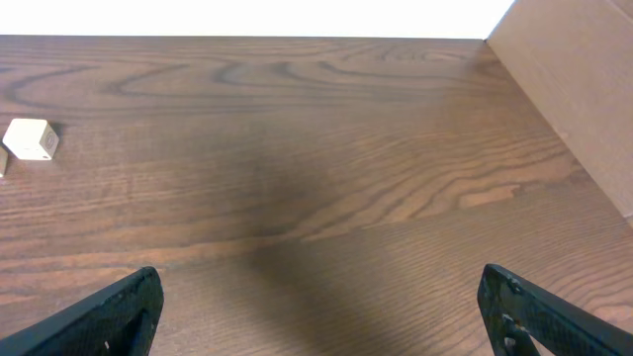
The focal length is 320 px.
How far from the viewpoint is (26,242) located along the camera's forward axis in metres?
0.30

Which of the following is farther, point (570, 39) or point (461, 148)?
point (570, 39)

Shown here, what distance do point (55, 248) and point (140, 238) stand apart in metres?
0.07

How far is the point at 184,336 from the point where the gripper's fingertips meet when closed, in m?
0.25

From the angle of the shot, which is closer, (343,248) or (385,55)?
(343,248)

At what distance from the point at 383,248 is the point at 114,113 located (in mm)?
363

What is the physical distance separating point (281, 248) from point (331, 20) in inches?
15.64

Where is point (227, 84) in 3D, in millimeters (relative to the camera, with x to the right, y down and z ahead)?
(-122, -131, 455)

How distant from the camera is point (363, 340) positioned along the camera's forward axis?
0.32 m

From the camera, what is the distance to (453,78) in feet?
1.92

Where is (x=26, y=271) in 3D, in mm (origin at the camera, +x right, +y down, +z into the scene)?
(-258, 85, 285)

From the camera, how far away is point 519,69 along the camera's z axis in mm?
616

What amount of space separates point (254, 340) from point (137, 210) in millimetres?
179

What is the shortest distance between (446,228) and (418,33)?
40.7 cm

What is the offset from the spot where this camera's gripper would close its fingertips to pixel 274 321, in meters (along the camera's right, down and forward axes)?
(-0.038, 0.106, 0.214)

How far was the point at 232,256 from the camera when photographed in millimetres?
333

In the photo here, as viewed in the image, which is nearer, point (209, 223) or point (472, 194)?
point (209, 223)

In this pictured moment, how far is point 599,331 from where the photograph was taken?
6.0 centimetres

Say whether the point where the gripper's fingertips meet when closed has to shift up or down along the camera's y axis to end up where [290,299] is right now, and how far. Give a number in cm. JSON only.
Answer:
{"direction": "down", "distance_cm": 8.9}

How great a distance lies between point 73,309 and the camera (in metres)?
0.07

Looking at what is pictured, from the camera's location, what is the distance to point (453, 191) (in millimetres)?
445

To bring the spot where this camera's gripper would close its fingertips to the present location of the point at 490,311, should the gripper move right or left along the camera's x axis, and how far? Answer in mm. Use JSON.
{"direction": "right", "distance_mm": 50}

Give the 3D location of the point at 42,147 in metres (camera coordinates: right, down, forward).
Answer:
(-0.280, -0.030, 0.327)

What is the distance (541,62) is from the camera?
0.57m

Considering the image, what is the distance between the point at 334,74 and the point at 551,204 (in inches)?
15.08

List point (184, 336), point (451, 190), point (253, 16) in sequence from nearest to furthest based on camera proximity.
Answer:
point (184, 336), point (451, 190), point (253, 16)

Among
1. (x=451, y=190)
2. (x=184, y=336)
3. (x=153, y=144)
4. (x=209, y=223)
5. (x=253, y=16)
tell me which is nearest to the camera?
(x=184, y=336)
